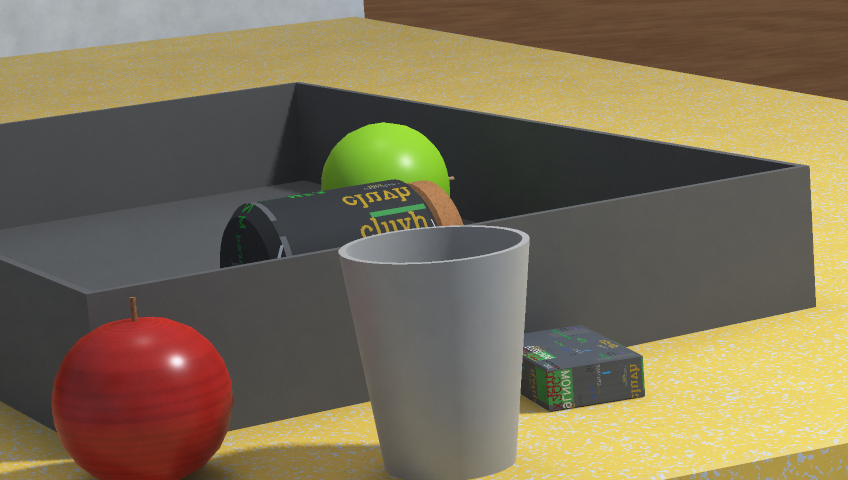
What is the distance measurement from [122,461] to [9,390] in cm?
20.0

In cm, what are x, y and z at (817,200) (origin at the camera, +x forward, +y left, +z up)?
(157.7, -25.4, 2.5)

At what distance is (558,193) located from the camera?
1481 mm

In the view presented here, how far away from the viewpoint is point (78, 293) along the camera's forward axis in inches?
42.85

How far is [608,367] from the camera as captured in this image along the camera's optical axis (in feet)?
3.667

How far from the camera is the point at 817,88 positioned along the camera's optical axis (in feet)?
13.449

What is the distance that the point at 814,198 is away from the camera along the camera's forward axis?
1584 millimetres

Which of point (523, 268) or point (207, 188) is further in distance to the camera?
point (207, 188)

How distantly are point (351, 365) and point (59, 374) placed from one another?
168 mm

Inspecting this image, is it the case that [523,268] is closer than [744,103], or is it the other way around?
[523,268]

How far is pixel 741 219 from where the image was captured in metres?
1.249

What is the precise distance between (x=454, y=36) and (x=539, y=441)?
1672 mm

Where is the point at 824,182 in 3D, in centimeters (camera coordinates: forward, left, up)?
(163.9, -26.8, 3.9)

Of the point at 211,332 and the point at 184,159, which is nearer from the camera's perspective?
the point at 211,332

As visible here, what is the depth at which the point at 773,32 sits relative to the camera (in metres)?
4.071

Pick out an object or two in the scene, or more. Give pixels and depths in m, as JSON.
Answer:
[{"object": "box", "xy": [578, 369], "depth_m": 1.113}]

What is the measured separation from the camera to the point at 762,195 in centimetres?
125.4

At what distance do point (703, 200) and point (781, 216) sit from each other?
5.1 cm
